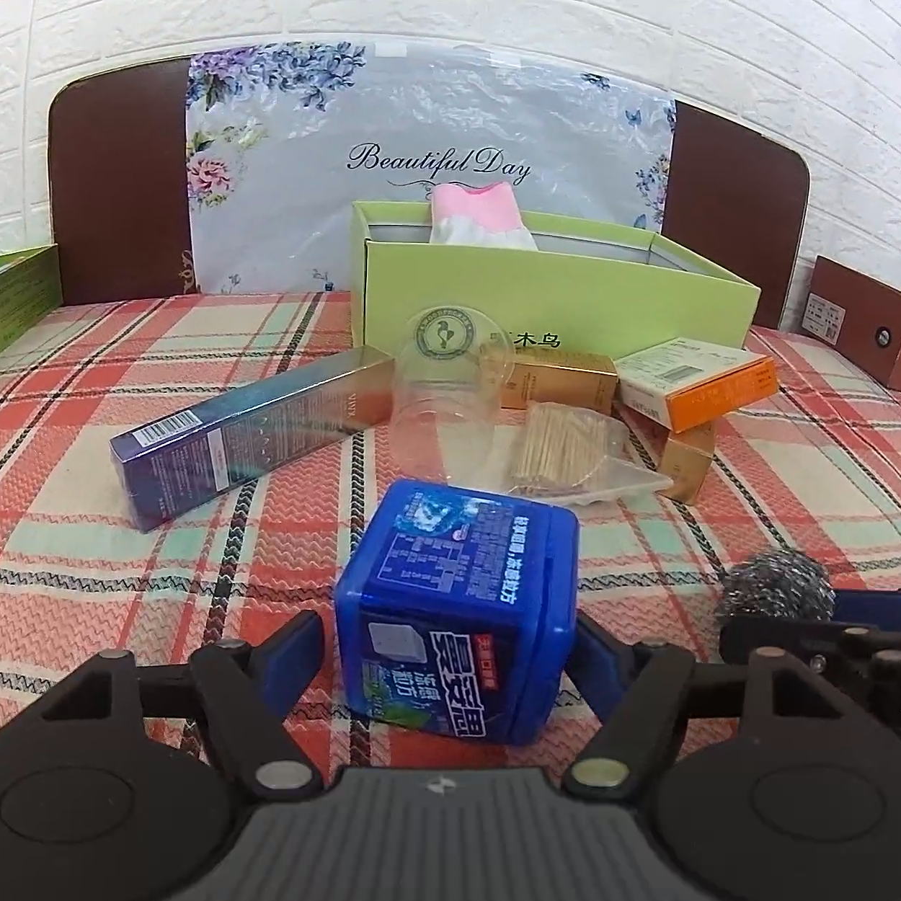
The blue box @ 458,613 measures 2.1 inches across.
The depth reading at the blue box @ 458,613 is 4.3 inches.
